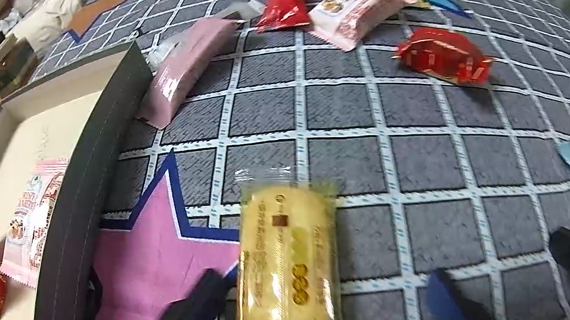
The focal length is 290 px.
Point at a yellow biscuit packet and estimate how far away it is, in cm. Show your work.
Pixel: (287, 285)
Endpoints: (237, 280), (338, 273)
Size in the image = √((338 − 237)² + (280 − 273)²) = 101 px
Physical size ≈ 3.8 cm
Depth = focal length × physical size / size in the image = 290 × 3.8 / 101 = 10.9 cm
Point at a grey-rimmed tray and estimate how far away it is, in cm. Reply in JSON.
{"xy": [94, 176], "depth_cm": 11.9}
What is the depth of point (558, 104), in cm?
16.8
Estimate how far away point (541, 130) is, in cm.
15.4
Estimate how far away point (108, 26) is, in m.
0.232
